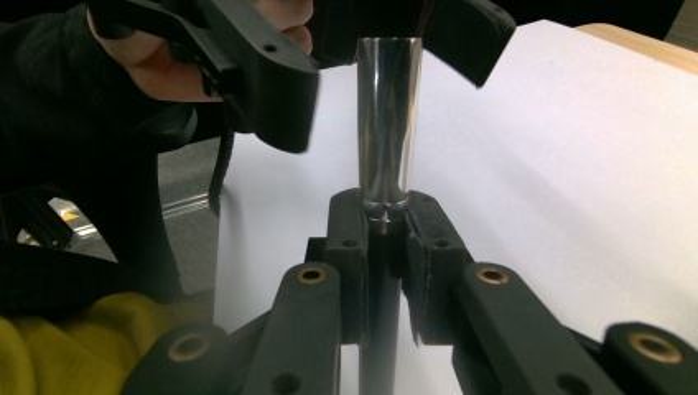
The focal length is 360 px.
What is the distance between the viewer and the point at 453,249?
72mm

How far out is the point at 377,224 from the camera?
9.0cm

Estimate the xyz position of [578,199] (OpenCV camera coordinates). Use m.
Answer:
(0.174, 0.003, 0.268)

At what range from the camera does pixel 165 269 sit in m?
0.451

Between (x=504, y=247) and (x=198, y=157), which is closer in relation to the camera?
(x=504, y=247)

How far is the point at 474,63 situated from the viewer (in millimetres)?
125

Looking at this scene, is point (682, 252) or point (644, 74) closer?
point (682, 252)

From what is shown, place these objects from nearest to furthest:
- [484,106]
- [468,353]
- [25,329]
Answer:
[468,353] → [25,329] → [484,106]

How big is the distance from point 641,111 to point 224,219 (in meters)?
0.401

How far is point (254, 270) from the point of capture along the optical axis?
260mm

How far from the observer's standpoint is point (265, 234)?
0.939 feet

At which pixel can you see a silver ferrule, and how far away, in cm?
(387, 124), 8.2 cm

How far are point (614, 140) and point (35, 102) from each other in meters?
0.467

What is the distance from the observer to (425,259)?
0.075 metres

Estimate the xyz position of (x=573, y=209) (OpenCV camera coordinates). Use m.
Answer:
(0.166, 0.010, 0.262)

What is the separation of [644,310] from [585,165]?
13.3 cm

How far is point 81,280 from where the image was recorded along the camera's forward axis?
31.2 centimetres

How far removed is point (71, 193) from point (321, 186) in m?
0.274
